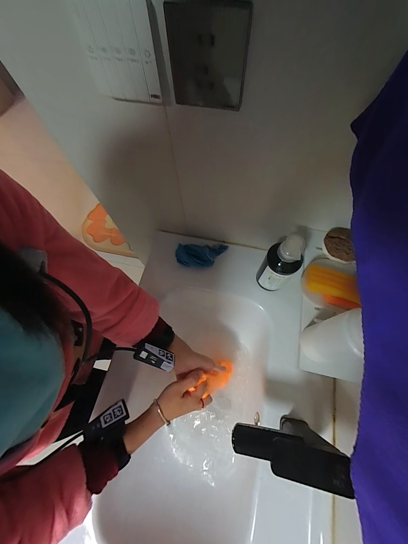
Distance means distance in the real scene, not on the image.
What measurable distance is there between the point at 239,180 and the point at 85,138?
0.959 feet

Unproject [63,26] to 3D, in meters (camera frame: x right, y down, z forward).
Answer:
(-0.151, -0.264, 0.234)

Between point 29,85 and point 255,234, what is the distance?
487 millimetres

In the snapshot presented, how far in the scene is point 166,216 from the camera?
555 mm

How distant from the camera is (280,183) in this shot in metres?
0.43

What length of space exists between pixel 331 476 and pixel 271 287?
327 millimetres

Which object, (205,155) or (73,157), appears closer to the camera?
(205,155)

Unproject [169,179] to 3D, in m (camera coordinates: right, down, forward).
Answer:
(-0.071, -0.189, 0.444)

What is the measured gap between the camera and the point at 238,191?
0.46 m

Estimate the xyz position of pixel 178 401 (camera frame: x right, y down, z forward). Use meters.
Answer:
(-0.047, 0.243, 0.408)

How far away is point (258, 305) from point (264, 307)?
14mm

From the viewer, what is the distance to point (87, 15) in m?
0.22

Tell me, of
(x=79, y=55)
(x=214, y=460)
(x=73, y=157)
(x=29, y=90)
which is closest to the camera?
(x=79, y=55)

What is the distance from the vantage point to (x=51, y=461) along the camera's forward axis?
307 millimetres

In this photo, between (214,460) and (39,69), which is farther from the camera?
(214,460)

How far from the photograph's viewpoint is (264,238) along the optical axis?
562 mm

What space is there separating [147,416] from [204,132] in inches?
18.89

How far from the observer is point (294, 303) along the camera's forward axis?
1.624 feet

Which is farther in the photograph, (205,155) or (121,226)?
(121,226)

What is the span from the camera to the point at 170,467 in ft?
1.65

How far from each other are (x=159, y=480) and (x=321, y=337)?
1.599 feet

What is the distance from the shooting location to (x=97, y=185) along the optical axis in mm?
498

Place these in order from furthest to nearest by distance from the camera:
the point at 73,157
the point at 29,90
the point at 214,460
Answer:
the point at 214,460
the point at 73,157
the point at 29,90
